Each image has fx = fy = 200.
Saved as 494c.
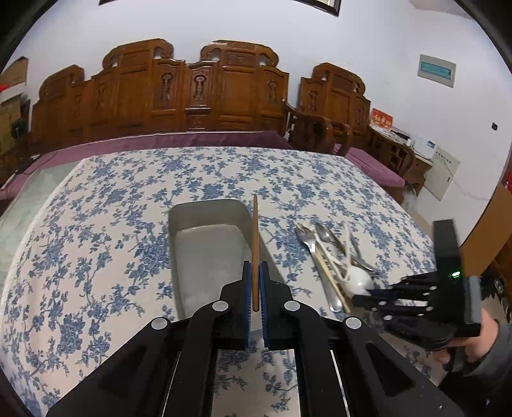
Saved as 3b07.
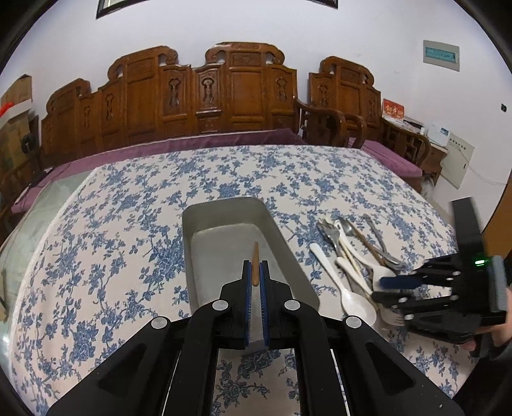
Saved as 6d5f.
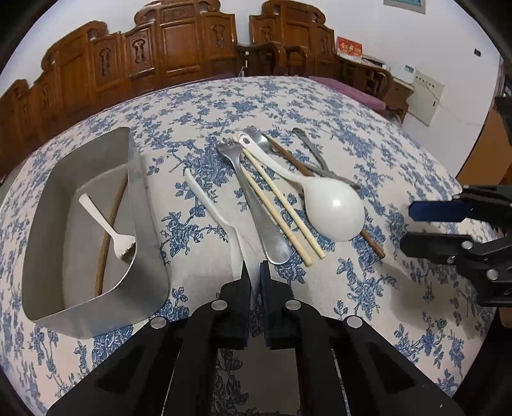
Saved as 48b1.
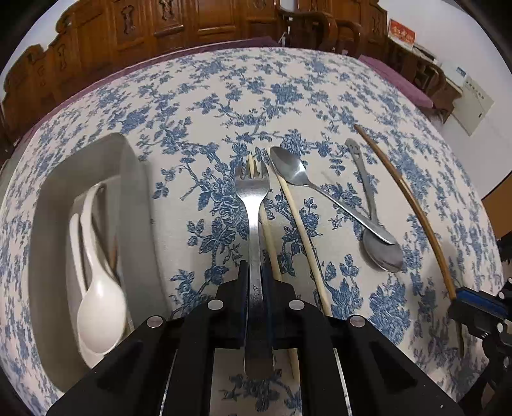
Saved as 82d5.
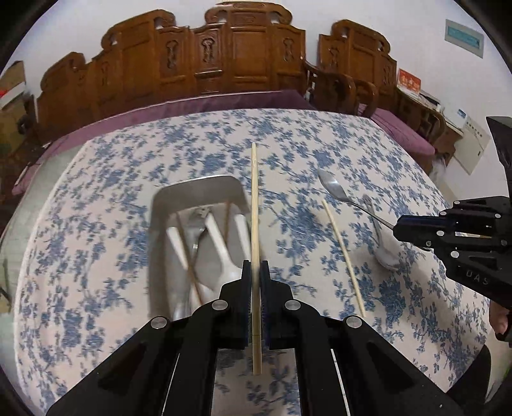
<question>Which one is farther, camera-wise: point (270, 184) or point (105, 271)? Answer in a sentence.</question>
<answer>Point (270, 184) sits farther back.</answer>
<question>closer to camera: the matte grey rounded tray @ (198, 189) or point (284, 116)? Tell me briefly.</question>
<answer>Going with the matte grey rounded tray @ (198, 189).</answer>
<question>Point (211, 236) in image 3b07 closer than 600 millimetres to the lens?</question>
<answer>Yes.</answer>
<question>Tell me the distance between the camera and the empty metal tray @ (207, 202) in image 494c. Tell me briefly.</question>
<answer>Somewhere near 308 millimetres.</answer>
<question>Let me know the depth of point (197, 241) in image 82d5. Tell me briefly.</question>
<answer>255 millimetres or so.</answer>
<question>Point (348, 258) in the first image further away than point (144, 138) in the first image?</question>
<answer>No.</answer>
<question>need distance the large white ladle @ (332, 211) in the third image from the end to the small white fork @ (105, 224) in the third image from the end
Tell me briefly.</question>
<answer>Close to 206 millimetres.</answer>
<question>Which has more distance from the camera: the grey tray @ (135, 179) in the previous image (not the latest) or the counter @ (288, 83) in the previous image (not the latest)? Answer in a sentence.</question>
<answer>I'd go with the counter.</answer>
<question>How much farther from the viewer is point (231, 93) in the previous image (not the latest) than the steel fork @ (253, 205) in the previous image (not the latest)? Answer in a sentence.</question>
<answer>It's 88 millimetres deeper.</answer>
